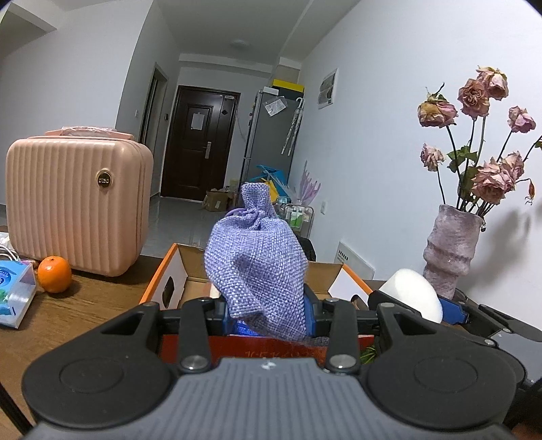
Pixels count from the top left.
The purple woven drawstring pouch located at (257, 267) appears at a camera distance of 125 mm.
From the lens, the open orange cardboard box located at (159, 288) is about 302 mm away.
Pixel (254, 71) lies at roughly 3950 mm from the camera.
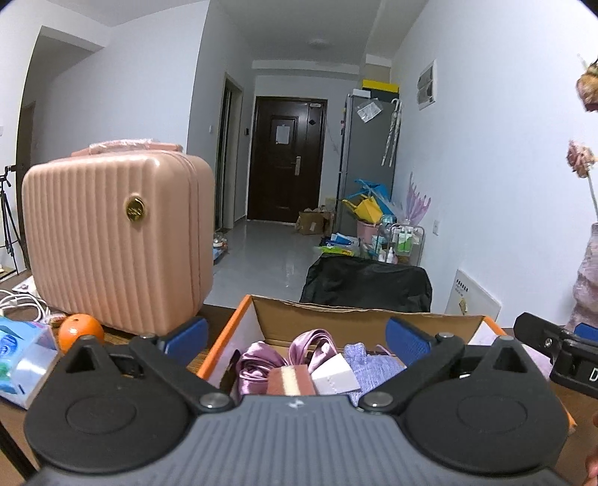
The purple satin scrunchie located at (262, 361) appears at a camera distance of 252 mm.
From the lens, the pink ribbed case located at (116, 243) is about 271 mm away.
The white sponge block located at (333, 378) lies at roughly 214 mm from the camera.
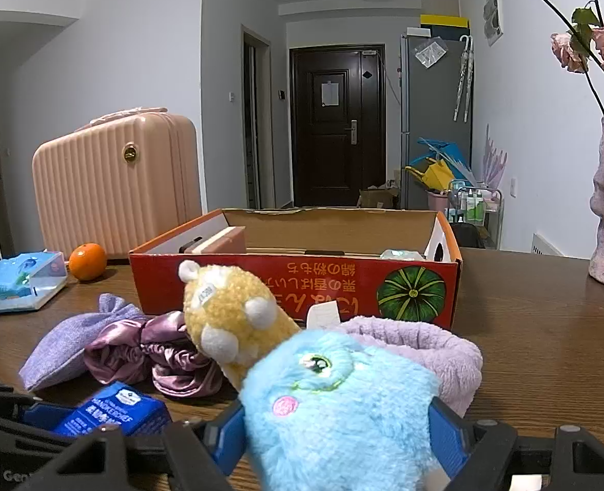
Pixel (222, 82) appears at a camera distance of 3012 mm.
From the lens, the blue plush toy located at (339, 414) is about 113 mm away.
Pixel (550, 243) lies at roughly 1170 mm from the camera.
